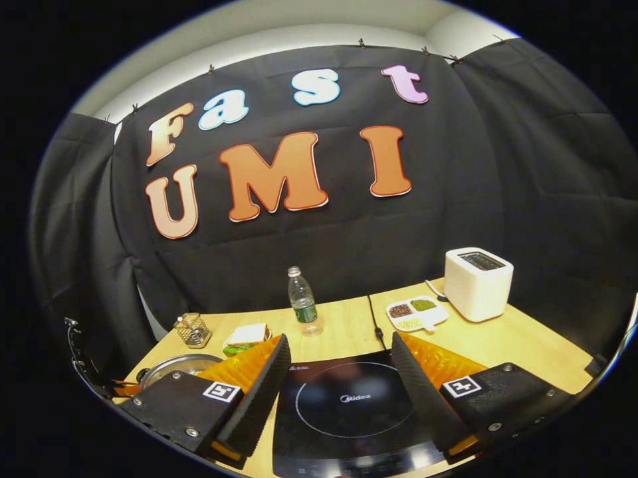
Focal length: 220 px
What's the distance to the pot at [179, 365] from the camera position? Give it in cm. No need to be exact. 37
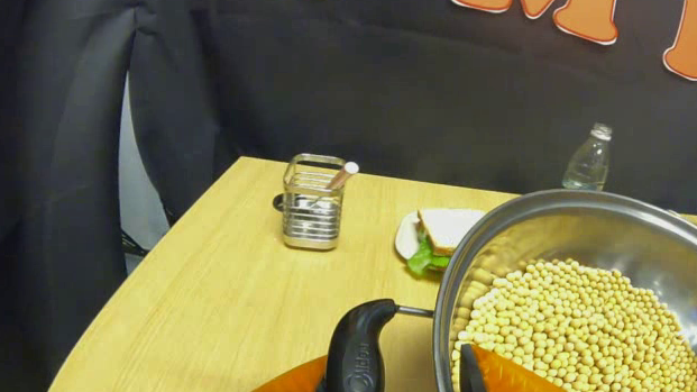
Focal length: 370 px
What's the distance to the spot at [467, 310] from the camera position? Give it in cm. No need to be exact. 18
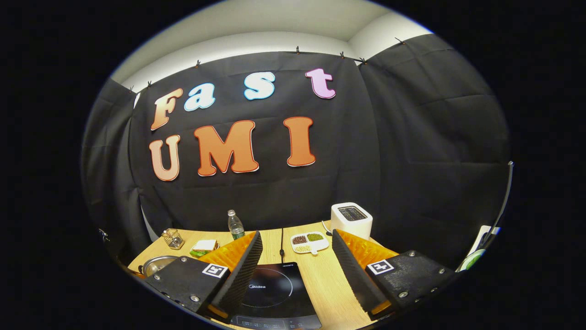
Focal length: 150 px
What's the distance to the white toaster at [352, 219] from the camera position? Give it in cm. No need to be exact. 46
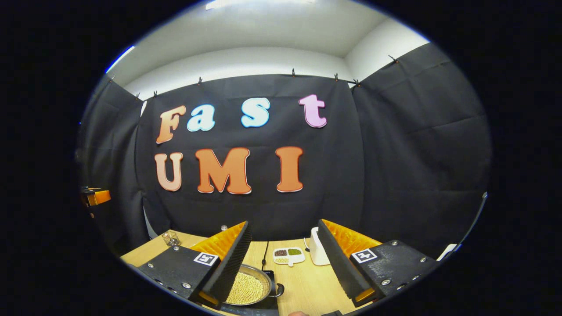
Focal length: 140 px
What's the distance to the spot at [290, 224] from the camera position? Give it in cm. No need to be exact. 85
